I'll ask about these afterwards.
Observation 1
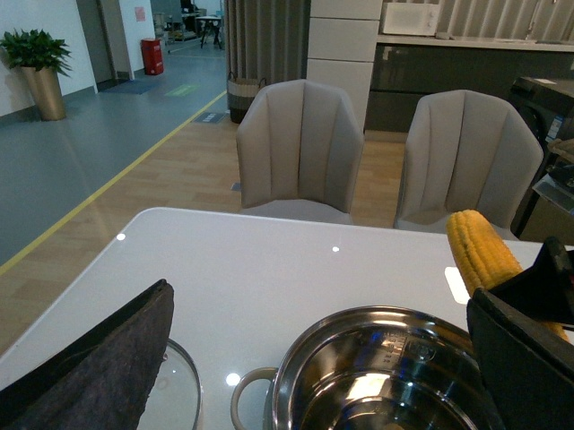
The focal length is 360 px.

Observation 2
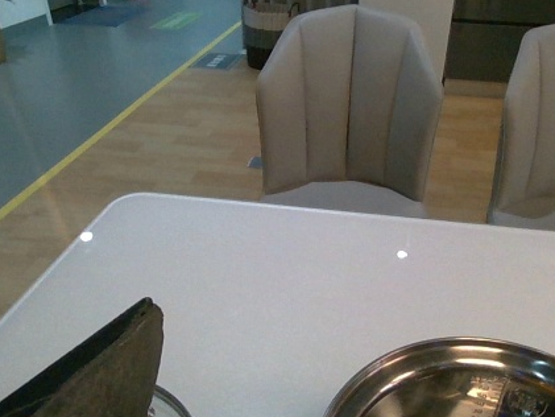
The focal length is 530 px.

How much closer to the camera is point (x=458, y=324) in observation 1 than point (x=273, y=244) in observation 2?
7.5 inches

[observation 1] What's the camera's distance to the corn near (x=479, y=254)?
10.9 inches

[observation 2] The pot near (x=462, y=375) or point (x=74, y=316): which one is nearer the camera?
the pot near (x=462, y=375)

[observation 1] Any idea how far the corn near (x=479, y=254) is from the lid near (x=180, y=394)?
15.1 inches

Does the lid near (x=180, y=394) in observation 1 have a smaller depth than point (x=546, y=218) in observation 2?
yes

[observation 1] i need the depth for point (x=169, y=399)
17.5 inches

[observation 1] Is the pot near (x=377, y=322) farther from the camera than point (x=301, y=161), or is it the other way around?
point (x=301, y=161)

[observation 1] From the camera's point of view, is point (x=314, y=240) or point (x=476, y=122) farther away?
point (x=476, y=122)

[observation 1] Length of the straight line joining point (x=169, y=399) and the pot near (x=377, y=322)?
10.8 inches

